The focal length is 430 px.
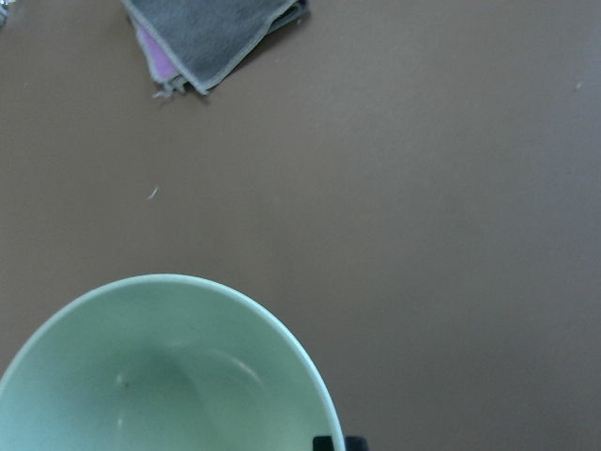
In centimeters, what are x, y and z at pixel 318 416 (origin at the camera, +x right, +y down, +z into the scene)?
(0.7, 7.8, 17.5)

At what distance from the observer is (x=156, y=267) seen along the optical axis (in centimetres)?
29.1

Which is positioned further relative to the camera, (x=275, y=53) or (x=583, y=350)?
(x=275, y=53)

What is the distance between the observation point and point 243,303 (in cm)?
17.9

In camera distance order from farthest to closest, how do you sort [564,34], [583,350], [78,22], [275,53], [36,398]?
1. [78,22]
2. [275,53]
3. [564,34]
4. [583,350]
5. [36,398]

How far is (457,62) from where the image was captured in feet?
0.922

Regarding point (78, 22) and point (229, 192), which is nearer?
point (229, 192)

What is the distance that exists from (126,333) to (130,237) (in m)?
0.136

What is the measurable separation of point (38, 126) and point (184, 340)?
0.269 m

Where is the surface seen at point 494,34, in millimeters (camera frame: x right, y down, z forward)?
(125, -123, 281)

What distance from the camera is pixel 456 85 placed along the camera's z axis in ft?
0.907

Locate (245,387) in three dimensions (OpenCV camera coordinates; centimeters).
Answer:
(-2.6, 7.6, 20.2)

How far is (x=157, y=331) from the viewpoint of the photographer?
186 millimetres

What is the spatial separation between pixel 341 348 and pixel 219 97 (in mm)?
199

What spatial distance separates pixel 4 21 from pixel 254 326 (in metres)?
0.417

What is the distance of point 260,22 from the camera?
31.8cm

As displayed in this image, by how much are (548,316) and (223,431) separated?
173mm

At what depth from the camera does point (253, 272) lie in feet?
0.898

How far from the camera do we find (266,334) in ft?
0.603

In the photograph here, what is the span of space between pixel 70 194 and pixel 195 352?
199mm

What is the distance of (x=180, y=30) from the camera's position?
339 millimetres

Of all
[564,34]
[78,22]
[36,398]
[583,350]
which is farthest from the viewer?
[78,22]
